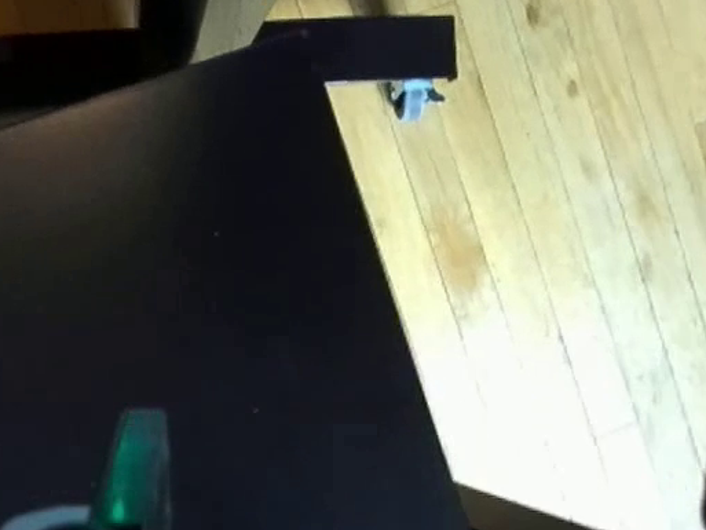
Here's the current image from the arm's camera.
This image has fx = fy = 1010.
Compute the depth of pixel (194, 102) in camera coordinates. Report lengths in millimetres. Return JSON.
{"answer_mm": 504}

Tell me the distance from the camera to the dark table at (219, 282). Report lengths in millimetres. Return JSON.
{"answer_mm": 509}

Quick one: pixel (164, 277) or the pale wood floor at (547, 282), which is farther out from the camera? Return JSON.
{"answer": "pale wood floor at (547, 282)"}

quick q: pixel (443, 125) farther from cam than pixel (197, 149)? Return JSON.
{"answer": true}

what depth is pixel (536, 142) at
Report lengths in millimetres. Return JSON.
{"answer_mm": 1357}

